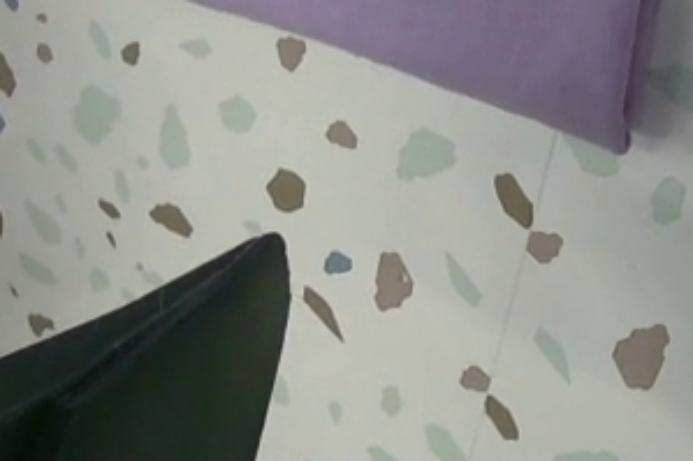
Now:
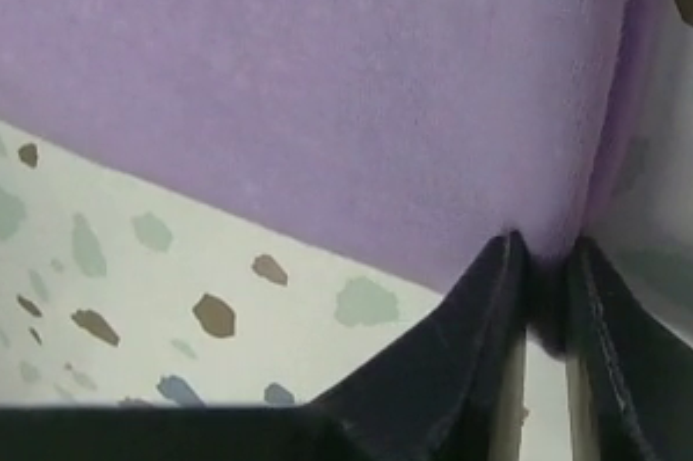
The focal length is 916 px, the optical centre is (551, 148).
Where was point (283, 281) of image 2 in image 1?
[353, 144]
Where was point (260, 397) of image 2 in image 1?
[320, 267]
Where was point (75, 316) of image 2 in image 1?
[153, 212]
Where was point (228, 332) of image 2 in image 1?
[297, 205]
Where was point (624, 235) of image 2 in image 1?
[651, 55]
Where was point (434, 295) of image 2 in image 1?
[487, 137]
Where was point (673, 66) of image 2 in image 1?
out of view
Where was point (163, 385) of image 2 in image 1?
hidden
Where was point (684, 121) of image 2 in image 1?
out of view
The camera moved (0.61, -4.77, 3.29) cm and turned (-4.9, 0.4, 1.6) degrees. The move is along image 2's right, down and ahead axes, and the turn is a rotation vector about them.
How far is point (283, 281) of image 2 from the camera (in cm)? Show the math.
In image 1: (353, 144)
Lens distortion: small
Without the rotation = (353, 144) rotated by (4.9, -0.4, -1.6) degrees = (344, 71)
Parallax in y = 71 - 281 = -210 px
Pixels from centre = 71 - 148 = -77 px
Depth = (focal length * move down - pixels from centre * move ahead) / parallax = (916 * (-4.77) - (-77) * 3.29) / (-210) = (-4369.32 - (-253.33)) / (-210) = -4115.99 / (-210) = 19.6 cm
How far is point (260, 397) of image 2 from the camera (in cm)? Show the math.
In image 1: (320, 267)
Lens distortion: small
Without the rotation = (320, 267) rotated by (4.9, -0.4, -1.6) degrees = (317, 195)
Parallax in y = 195 - 397 = -202 px
Pixels from centre = 195 - 148 = 47 px
Depth = (focal length * move down - pixels from centre * move ahead) / parallax = (916 * (-4.77) - 47 * 3.29) / (-202) = (-4369.32 - 154.63) / (-202) = -4523.95 / (-202) = 22.4 cm
